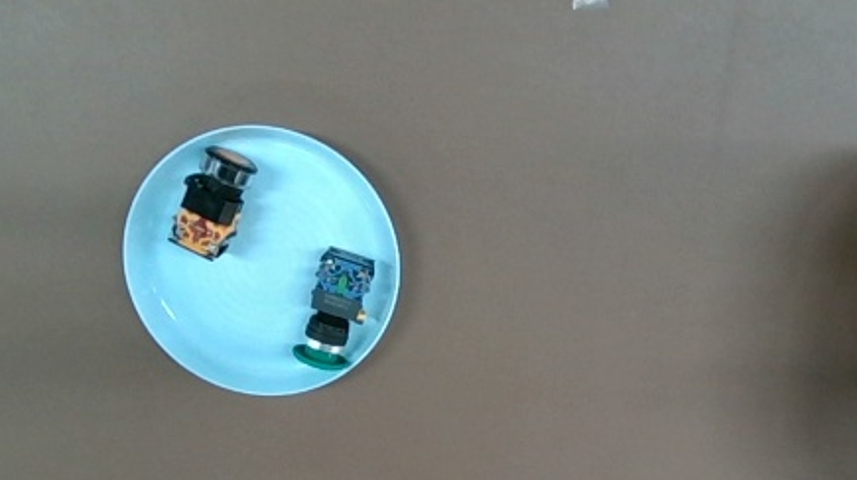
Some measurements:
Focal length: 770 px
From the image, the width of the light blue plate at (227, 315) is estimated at 0.185 metres.
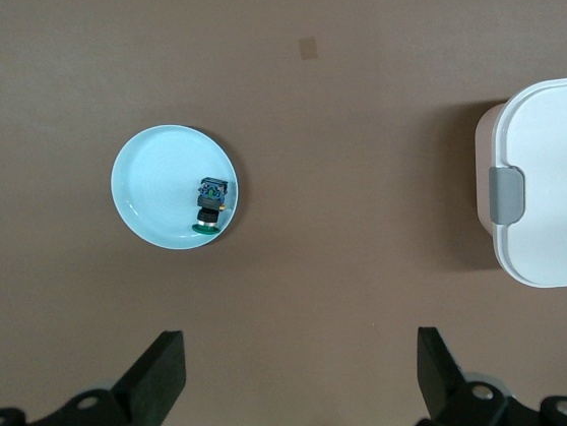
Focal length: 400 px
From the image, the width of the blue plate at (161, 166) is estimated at 0.182 metres.
